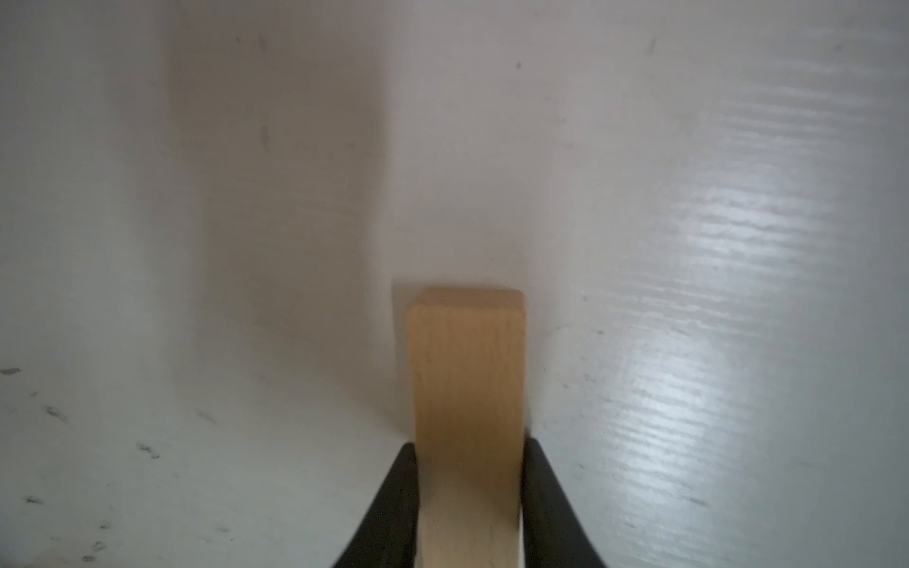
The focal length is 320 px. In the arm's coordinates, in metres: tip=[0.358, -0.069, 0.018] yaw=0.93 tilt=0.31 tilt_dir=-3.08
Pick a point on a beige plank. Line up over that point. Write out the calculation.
Beige plank: pixel (467, 368)
Where the gripper would land: (460, 461)
Offset right in the image ≈ 0.004 m
Offset up in the image ≈ 0.034 m
Image right, in the arm's axes = (cos(yaw), sin(yaw)) = (cos(0.93), sin(0.93)) = (0.598, 0.802)
Image up, in the arm's axes = (-sin(yaw), cos(yaw)) = (-0.802, 0.598)
Move = offset right × image right + offset up × image up = 0.004 × (0.598, 0.802) + 0.034 × (-0.802, 0.598) = (-0.025, 0.024) m
Target = tip + move = (0.358, -0.069) + (-0.025, 0.024) = (0.333, -0.045) m
Length of the move = √((-0.025)² + 0.024²) = 0.035 m
Lined up before the move (within 0.02 m)? 0.035 ≥ 0.02, so no
